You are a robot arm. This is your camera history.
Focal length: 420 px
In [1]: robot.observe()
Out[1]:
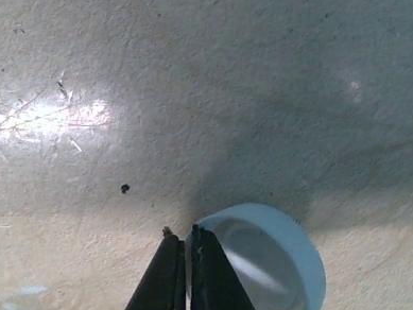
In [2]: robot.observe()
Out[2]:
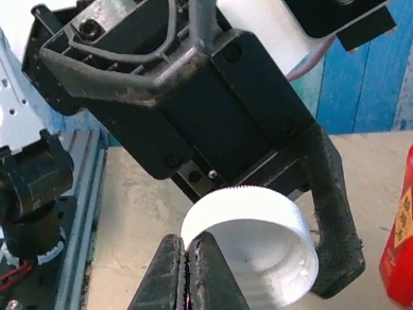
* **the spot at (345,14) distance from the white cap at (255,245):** 0.110 meters
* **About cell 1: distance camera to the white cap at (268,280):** 0.105 meters
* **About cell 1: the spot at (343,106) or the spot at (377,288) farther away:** the spot at (377,288)
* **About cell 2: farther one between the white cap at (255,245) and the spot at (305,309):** the spot at (305,309)
